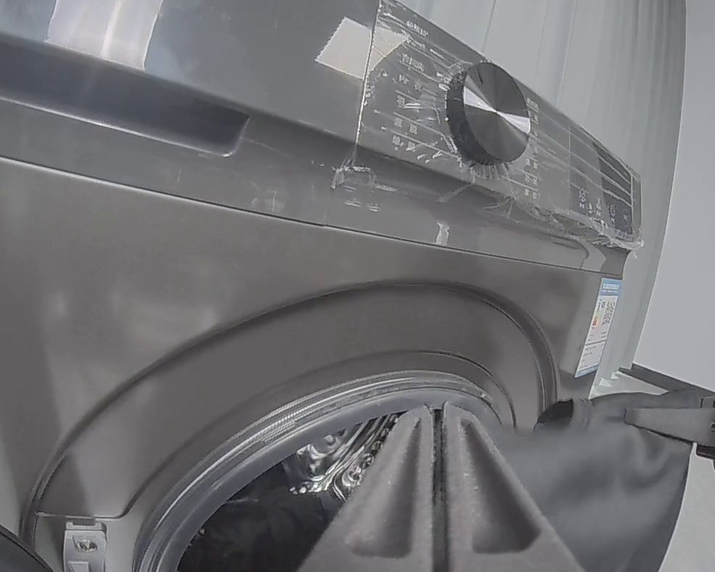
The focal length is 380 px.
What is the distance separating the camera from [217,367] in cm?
18.2

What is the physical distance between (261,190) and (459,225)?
0.116 m

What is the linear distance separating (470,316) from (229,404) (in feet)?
0.533

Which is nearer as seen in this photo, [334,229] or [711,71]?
[334,229]

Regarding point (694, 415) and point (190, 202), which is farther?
point (694, 415)

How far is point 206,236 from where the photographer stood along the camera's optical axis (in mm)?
151

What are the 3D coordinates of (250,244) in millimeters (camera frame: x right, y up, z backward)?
(-46, 17, -161)

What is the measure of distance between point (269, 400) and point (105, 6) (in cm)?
18.9

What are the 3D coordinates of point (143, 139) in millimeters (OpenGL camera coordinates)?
(-82, 51, -128)

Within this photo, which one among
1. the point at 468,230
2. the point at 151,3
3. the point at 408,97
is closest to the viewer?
the point at 151,3

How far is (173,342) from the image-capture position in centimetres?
15.9

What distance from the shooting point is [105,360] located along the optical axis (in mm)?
148

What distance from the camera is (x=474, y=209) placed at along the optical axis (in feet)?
0.703

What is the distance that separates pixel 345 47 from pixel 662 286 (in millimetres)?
2504

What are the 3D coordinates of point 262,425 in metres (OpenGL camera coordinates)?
(-0.051, -0.075, -0.202)

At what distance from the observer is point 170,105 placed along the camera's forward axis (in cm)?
12.8

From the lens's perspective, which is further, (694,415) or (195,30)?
(694,415)

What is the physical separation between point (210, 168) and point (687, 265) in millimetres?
2515

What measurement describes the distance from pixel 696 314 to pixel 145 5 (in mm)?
2578

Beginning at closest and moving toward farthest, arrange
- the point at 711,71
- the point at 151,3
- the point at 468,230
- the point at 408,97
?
the point at 151,3 → the point at 408,97 → the point at 468,230 → the point at 711,71

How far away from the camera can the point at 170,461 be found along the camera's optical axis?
185mm

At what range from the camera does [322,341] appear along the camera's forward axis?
0.206 meters

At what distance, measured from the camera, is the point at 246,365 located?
0.622 ft
